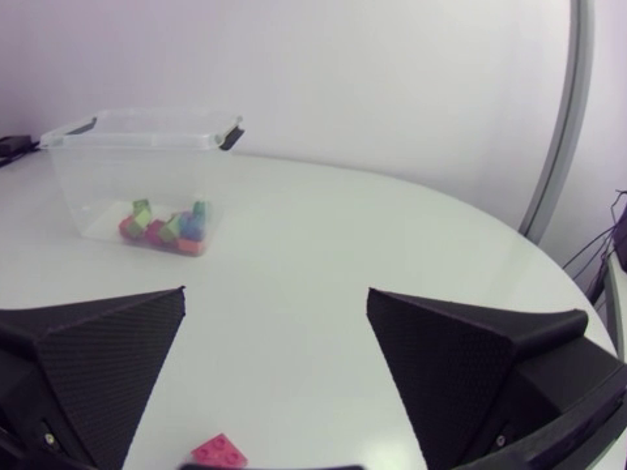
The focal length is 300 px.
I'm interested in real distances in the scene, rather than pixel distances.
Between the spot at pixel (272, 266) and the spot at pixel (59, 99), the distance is 99.7 cm.
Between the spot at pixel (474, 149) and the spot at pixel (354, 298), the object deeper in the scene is the spot at pixel (474, 149).
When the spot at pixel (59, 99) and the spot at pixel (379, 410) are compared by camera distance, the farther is the spot at pixel (59, 99).
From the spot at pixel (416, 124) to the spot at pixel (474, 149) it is 19.8 cm.
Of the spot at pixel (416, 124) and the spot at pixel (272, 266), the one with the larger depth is the spot at pixel (416, 124).
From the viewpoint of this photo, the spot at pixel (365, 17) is 56.1 cm away.
